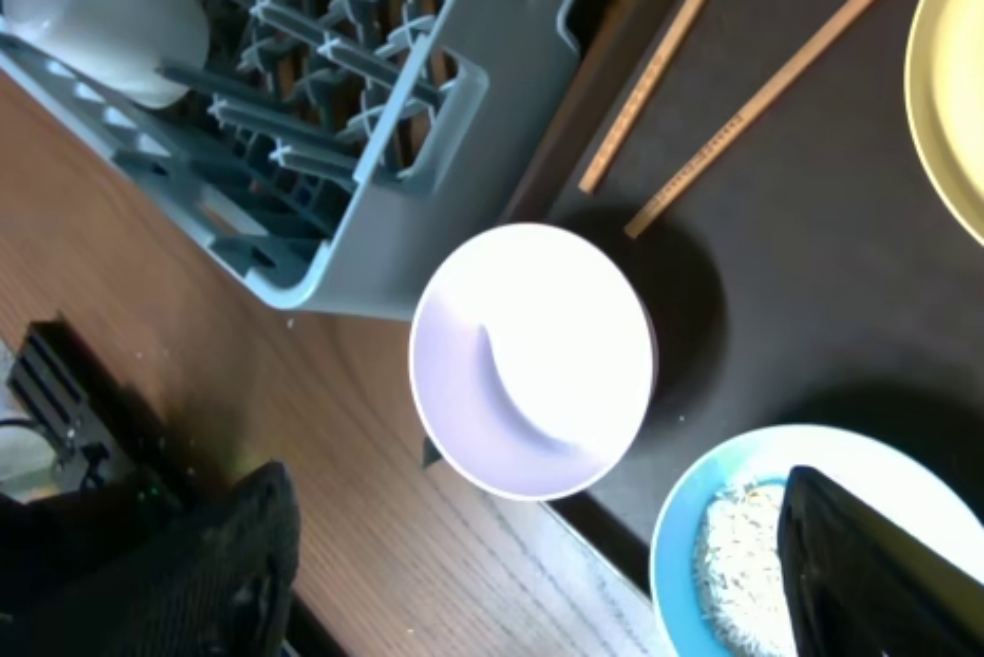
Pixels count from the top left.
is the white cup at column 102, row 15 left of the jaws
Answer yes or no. Yes
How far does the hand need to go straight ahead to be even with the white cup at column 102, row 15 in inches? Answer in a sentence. The forward distance from the fingertips along the gripper's axis to the white cup at column 102, row 15 is 12.5 inches.
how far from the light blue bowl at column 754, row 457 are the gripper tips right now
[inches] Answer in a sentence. The gap from the gripper tips to the light blue bowl is around 8.2 inches.
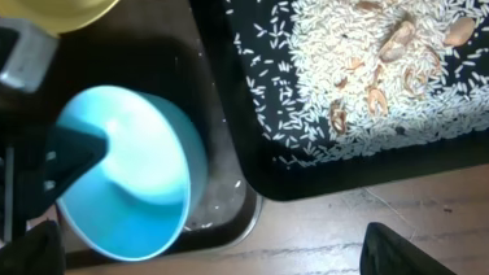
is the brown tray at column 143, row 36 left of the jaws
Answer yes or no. Yes
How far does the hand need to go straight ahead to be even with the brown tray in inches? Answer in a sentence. The forward distance from the fingertips along the gripper's axis to the brown tray is 9.5 inches.
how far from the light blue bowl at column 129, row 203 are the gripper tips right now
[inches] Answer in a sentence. The gap from the gripper tips to the light blue bowl is around 9.8 inches.
